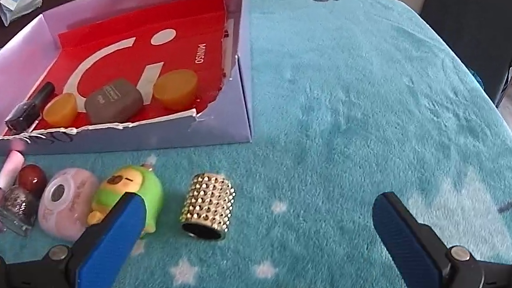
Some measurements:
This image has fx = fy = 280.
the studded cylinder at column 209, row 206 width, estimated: 25 mm
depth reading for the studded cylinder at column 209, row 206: 129 mm
